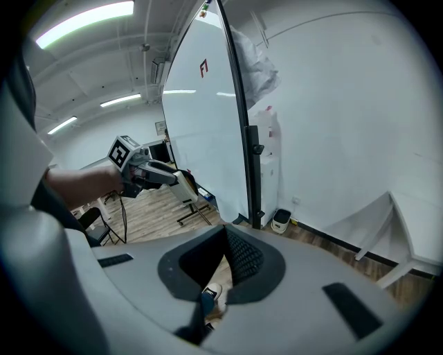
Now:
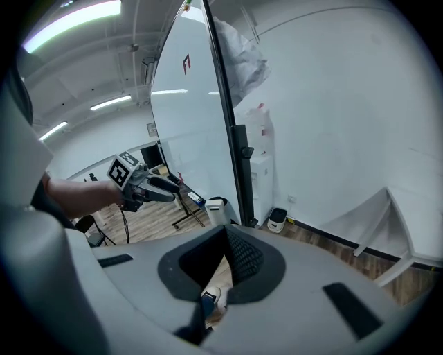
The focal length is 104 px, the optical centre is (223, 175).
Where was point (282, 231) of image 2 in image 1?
[285, 232]
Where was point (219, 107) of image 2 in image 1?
[233, 109]
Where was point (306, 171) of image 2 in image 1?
[311, 173]
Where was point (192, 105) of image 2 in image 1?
[208, 105]
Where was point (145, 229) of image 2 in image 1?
[149, 225]
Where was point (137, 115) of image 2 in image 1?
[146, 113]
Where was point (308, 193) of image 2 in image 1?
[312, 195]
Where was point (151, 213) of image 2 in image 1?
[156, 209]
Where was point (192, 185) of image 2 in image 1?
[201, 181]
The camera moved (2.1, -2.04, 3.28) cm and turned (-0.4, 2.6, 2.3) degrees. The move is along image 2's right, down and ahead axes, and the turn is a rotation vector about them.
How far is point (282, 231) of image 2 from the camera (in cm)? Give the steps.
Same point in image 1: (285, 232)
Lens distortion: too large to triangulate
Estimated depth: about 105.7 cm
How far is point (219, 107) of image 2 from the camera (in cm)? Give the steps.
Same point in image 1: (233, 109)
Lens distortion: too large to triangulate
Estimated depth: about 21.6 cm
